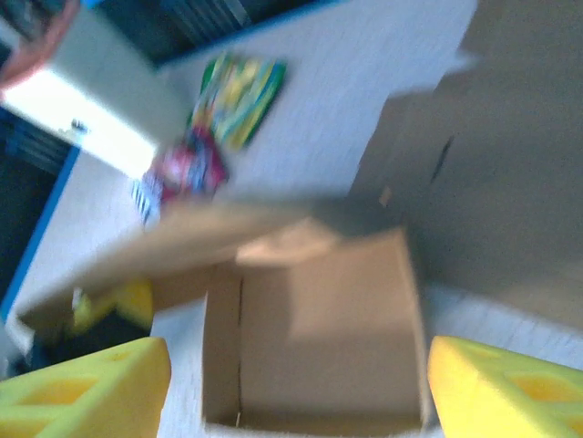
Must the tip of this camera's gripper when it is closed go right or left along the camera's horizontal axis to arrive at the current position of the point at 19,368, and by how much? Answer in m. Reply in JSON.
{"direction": "left", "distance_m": 0.191}

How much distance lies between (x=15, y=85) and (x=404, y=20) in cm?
46.1

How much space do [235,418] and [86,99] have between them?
39.6 cm

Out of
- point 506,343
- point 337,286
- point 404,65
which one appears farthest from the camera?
point 404,65

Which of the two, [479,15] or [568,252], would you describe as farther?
[479,15]

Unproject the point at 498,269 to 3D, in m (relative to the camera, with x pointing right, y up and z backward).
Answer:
(0.158, -0.036, -0.271)

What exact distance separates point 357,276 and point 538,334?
0.14 m

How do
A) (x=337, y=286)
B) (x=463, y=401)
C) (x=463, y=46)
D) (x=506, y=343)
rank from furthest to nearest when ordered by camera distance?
(x=463, y=46) → (x=337, y=286) → (x=506, y=343) → (x=463, y=401)

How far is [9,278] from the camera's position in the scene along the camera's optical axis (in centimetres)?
66.8

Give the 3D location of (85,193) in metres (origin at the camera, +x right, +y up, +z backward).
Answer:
(-0.379, 0.053, -0.646)

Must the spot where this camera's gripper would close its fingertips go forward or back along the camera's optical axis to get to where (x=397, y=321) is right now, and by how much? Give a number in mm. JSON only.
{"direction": "forward", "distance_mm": 200}

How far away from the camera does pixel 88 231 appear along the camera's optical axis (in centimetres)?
58.8

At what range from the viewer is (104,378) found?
0.07 meters

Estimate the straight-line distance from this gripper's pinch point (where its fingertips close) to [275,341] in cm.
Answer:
26.2

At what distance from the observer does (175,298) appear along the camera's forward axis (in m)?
0.33

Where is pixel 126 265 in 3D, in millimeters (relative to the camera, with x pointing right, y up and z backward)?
(-110, -28, -234)

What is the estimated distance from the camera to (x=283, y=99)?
0.48 m

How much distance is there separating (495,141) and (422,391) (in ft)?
0.70

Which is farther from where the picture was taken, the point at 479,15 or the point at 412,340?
the point at 479,15

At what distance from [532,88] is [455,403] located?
33.4 cm

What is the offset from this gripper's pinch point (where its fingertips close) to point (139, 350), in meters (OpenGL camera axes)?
(-0.037, 0.005, 0.012)

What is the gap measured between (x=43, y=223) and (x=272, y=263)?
0.57 metres

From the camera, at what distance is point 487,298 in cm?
26.9

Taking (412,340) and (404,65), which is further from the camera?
(404,65)

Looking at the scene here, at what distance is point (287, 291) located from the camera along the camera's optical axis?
0.36 metres

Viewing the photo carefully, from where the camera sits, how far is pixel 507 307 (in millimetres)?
261

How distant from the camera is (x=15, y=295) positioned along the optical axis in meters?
0.64
